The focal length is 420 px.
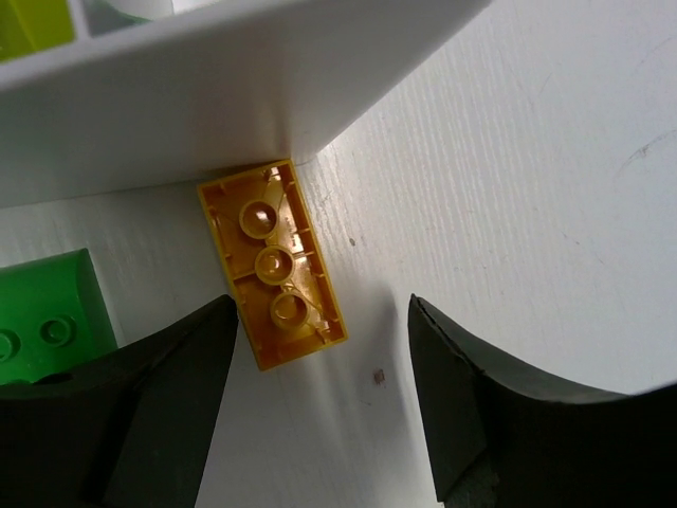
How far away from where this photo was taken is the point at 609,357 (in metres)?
0.191

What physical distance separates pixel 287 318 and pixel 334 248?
37mm

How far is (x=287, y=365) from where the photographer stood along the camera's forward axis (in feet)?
0.525

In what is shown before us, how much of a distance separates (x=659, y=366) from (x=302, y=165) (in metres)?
0.194

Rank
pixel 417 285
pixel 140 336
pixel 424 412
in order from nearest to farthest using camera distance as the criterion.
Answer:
pixel 424 412 → pixel 140 336 → pixel 417 285

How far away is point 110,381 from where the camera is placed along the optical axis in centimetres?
7.3

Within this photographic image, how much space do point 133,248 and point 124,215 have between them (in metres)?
0.012

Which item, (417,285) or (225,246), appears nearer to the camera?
(225,246)

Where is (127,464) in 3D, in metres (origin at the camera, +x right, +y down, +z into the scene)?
(-0.038, 0.037, 0.074)

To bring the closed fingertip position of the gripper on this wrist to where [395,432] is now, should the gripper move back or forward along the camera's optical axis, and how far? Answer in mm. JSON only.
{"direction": "forward", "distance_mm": 21}

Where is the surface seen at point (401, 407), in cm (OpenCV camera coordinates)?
(2.6, 6.1, 17.1)

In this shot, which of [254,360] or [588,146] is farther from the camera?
[588,146]

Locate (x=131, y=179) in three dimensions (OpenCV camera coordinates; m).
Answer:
(-0.061, -0.024, 0.121)

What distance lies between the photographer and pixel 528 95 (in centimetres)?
17.8

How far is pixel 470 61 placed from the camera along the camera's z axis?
6.75 inches

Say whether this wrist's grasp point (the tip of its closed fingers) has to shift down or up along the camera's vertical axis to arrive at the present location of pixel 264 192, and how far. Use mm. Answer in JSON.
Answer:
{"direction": "up", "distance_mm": 39}

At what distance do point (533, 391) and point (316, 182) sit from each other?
11.2 cm

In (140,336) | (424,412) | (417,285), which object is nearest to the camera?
(424,412)

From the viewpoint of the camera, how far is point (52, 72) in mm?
42

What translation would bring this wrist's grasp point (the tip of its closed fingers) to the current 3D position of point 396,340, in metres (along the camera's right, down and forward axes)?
(0.030, 0.016, 0.020)

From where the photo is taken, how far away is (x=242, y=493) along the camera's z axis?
6.23 inches

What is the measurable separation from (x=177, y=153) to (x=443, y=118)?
115mm

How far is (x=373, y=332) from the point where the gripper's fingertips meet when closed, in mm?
30

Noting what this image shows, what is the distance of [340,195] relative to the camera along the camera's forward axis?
0.531 feet

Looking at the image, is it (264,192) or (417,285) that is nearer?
(264,192)

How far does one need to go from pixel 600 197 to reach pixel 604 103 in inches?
1.67

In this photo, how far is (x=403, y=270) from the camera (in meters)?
0.169
